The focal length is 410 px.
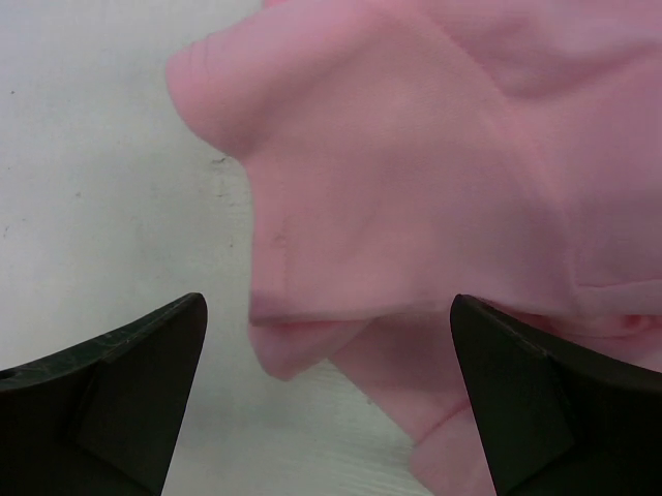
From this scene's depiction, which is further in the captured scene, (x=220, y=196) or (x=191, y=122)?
(x=220, y=196)

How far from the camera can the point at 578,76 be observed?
0.115m

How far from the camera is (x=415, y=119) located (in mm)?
138

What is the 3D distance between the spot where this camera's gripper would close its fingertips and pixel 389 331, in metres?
0.042

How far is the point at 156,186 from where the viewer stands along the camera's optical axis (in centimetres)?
22.6

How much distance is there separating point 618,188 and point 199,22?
0.204m

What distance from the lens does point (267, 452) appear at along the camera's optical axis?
20.8 cm

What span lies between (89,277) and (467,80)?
236 millimetres

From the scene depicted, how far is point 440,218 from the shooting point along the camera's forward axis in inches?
5.81

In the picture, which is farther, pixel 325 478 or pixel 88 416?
pixel 325 478

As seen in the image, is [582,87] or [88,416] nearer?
[88,416]

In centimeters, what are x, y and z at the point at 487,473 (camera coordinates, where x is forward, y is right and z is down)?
(16.6, 6.6, 9.4)

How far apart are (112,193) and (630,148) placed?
24.6 centimetres

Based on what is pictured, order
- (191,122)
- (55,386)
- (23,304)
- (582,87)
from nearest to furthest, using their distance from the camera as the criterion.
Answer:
(55,386), (582,87), (191,122), (23,304)

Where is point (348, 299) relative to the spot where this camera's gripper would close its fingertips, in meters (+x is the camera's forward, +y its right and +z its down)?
(0.016, 0.011, 0.002)

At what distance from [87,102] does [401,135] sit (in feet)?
0.665

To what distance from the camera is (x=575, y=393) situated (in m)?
0.072

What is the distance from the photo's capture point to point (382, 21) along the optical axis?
0.119 meters

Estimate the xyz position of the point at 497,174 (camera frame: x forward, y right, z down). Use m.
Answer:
(0.133, 0.055, -0.024)

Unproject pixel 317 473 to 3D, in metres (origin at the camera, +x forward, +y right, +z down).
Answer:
(0.199, -0.006, 0.112)

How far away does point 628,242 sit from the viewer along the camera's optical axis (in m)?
0.117

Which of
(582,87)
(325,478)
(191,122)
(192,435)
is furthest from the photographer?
(192,435)

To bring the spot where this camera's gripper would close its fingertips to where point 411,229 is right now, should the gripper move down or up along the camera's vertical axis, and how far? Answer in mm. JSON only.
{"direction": "up", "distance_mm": 25}

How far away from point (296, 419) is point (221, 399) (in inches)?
1.73

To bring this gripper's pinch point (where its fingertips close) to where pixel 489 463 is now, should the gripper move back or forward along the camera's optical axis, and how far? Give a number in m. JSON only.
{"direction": "back", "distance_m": 0.037}

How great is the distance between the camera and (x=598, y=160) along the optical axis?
0.387ft

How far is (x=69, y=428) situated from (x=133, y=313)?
0.176 metres
